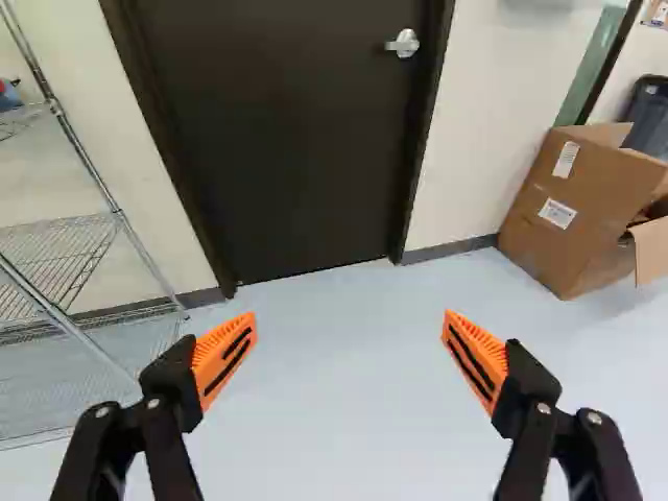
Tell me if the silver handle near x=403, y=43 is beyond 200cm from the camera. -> No
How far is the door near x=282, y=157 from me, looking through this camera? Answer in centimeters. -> 101.0cm
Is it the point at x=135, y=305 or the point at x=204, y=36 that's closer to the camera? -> The point at x=204, y=36
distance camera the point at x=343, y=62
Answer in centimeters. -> 86.3cm
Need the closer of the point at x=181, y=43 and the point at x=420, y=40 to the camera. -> The point at x=181, y=43
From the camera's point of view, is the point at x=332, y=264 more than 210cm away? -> No
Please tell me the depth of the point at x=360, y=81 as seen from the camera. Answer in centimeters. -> 91.6cm
